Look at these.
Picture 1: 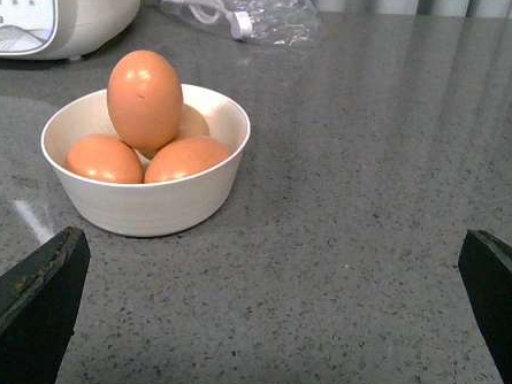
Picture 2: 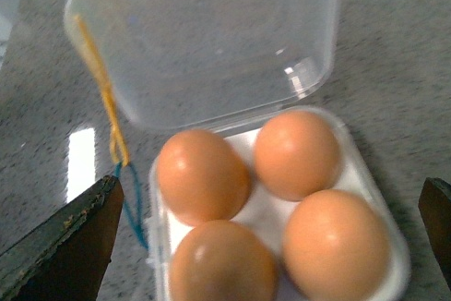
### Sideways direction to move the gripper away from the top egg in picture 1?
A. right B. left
A

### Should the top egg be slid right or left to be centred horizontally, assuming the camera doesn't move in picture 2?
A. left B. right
A

